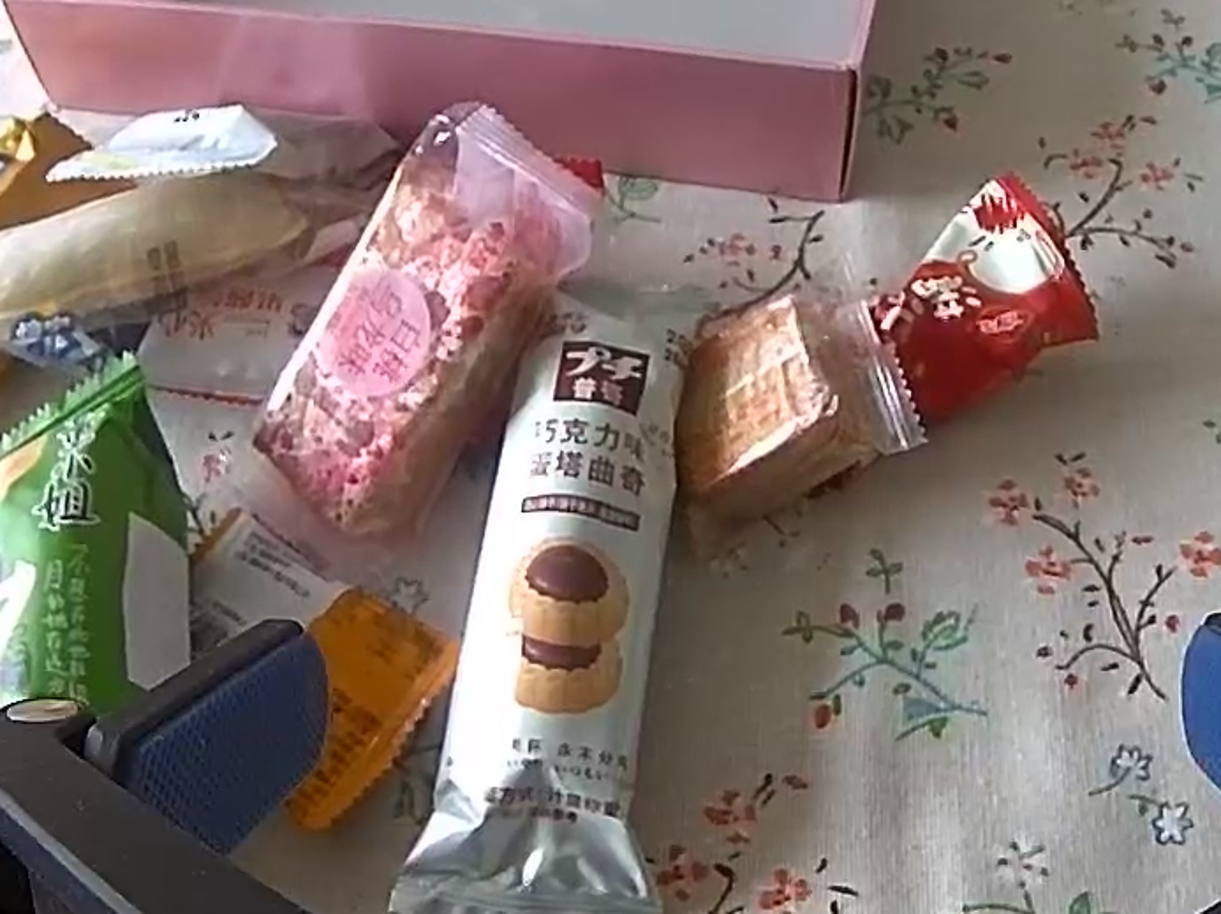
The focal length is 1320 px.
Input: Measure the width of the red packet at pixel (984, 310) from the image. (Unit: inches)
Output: 1.8
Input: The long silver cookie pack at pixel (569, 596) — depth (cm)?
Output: 23.7
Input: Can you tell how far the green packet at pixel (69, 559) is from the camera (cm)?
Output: 21.8
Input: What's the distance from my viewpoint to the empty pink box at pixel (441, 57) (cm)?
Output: 32.1
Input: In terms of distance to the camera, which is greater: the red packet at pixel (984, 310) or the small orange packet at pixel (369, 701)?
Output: red packet
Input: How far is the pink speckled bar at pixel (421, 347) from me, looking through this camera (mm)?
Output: 258
